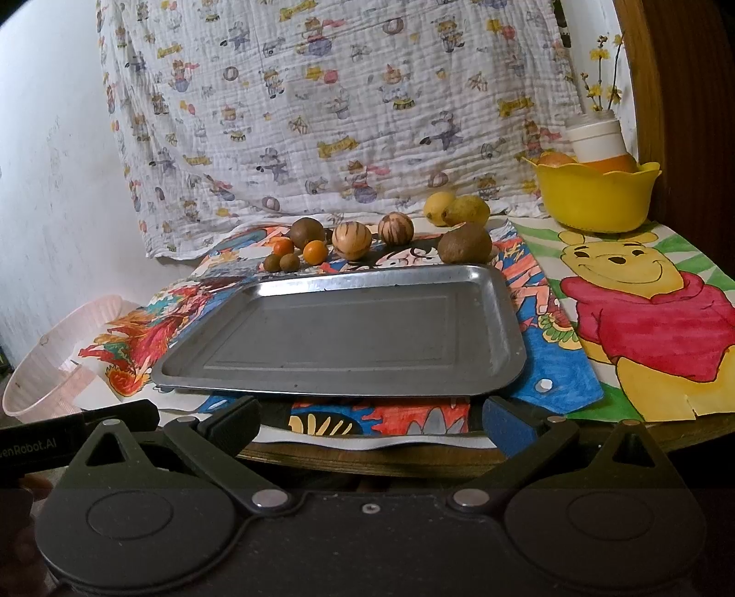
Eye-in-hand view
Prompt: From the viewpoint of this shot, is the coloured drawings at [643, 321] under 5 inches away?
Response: No

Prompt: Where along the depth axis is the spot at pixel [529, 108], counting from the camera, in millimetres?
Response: 450 millimetres

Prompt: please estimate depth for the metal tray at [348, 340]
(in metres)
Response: 0.288 metres

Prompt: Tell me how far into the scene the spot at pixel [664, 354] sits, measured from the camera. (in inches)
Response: 7.0 inches

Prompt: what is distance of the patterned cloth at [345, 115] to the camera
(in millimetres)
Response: 509 millimetres

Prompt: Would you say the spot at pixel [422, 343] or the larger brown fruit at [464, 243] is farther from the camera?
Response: The larger brown fruit at [464, 243]

